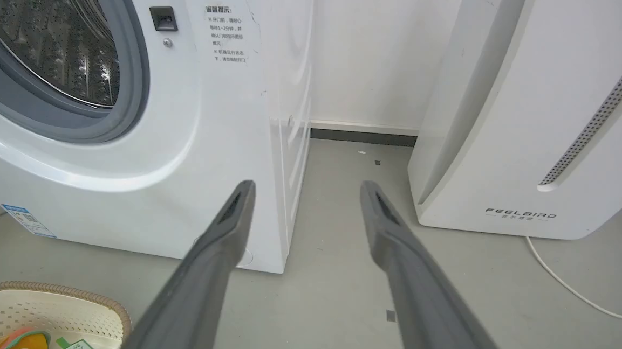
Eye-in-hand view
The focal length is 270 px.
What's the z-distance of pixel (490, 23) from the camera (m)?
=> 0.381
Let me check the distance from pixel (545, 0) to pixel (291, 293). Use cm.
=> 59.6
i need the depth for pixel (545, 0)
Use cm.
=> 31.1
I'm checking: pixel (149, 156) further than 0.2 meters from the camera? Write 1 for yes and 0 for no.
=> 1
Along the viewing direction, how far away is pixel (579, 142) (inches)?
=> 17.1
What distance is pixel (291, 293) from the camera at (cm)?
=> 53.5
